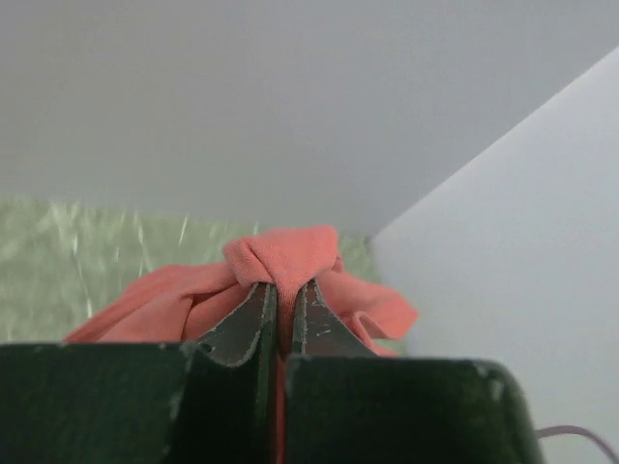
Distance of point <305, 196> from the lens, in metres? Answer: 0.766 m from the camera.
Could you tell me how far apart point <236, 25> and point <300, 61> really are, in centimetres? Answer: roughly 9.6 cm
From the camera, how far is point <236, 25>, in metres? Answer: The depth is 0.430 m.
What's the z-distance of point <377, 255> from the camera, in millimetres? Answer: 1010 mm.
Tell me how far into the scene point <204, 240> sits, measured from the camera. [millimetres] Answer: It's 718 mm away.
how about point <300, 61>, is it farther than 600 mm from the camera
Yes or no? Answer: No
